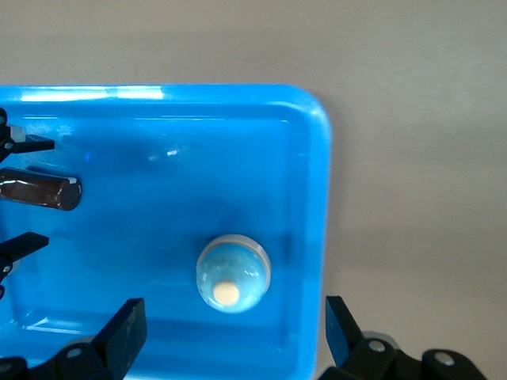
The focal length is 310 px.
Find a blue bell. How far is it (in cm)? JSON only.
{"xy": [233, 274], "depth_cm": 23.7}
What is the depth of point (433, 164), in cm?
23.8
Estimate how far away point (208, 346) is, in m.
0.29
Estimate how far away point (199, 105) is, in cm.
22.0
